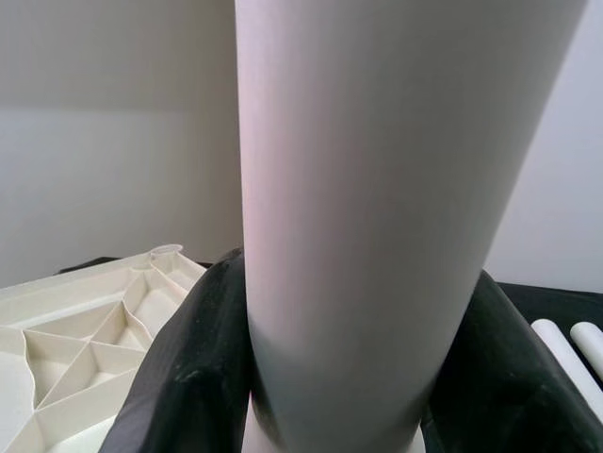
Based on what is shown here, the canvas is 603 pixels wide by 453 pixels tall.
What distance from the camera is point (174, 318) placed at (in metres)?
0.063

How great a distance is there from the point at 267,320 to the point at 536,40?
0.052m

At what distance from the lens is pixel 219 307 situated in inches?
2.47

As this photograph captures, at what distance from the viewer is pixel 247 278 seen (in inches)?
2.47

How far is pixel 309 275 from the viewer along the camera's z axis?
5.3 cm

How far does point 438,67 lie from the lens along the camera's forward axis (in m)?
0.045

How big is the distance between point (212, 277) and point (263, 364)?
1.8cm

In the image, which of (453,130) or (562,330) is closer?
(453,130)

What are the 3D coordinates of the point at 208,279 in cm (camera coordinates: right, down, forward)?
(-1.7, 1.0, 6.9)

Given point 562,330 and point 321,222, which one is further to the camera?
point 562,330

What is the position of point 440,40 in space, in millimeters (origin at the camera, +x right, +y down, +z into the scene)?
(16, -21, 44)

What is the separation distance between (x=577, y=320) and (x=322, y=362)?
537mm

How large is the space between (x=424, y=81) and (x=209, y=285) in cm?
4.7

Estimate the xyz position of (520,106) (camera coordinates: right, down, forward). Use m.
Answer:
(0.029, -0.015, 0.050)

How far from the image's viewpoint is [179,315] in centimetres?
6.3

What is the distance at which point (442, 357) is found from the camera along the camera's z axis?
0.061m

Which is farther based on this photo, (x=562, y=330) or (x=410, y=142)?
(x=562, y=330)

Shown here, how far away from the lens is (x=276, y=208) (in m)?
0.054

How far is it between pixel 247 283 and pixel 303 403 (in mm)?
21

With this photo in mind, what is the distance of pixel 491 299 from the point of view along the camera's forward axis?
6.3 centimetres

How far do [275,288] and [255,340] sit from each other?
12 millimetres
